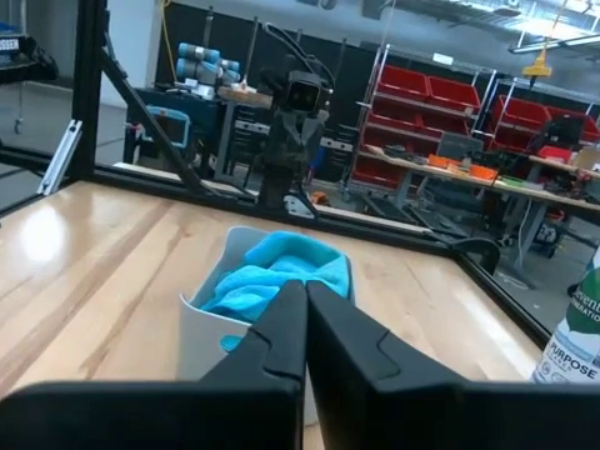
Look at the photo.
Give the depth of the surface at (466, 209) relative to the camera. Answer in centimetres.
362.7 cm
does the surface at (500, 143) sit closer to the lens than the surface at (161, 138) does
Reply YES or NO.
NO
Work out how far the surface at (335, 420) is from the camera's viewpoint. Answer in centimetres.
7.6 cm
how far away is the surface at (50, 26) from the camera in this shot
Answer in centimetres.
368.8 cm
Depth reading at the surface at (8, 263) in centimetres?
41.5 cm
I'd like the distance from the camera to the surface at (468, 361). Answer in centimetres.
46.1 cm
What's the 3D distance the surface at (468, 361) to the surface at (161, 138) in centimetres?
57.6 cm
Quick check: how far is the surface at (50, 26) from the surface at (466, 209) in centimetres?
419.4 cm
